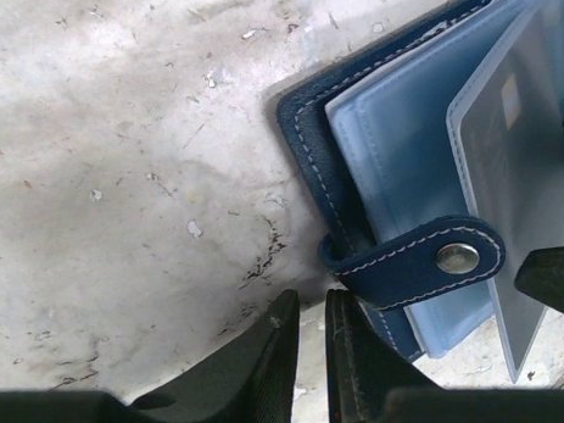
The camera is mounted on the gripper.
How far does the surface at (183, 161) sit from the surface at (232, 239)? About 2.4 cm
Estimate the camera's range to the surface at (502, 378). About 20.9 cm
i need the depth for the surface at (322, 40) About 12.1 cm
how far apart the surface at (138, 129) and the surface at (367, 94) About 5.0 cm
